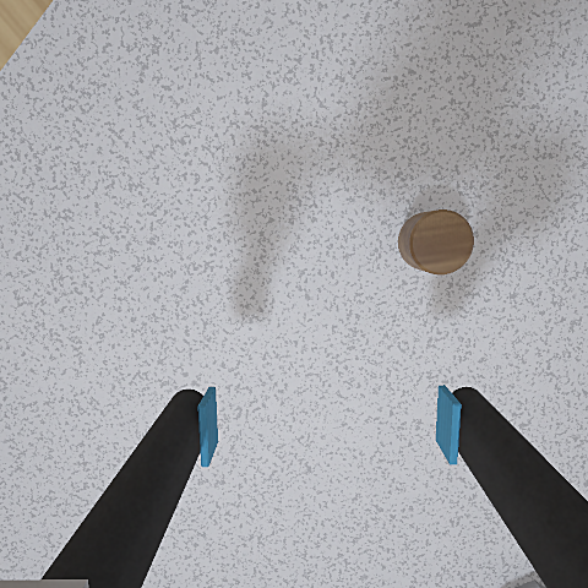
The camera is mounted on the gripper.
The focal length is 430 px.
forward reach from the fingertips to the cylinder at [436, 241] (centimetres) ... 3.9
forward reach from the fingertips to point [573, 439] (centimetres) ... 5.8
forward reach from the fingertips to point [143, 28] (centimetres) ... 6.1
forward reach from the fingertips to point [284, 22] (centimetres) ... 6.2
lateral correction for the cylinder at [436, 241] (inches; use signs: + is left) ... -1.7
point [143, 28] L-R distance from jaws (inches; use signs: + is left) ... +2.8
